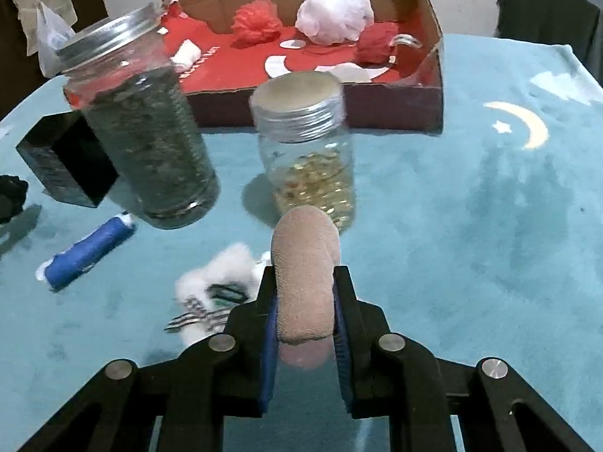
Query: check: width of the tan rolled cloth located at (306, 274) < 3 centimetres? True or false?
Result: True
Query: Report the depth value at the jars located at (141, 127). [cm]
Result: 15.5 centimetres, roughly.
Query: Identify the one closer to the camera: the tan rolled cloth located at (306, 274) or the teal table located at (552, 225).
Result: Should be the tan rolled cloth.
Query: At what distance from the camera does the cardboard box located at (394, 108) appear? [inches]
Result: Somewhere near 8.5 inches.
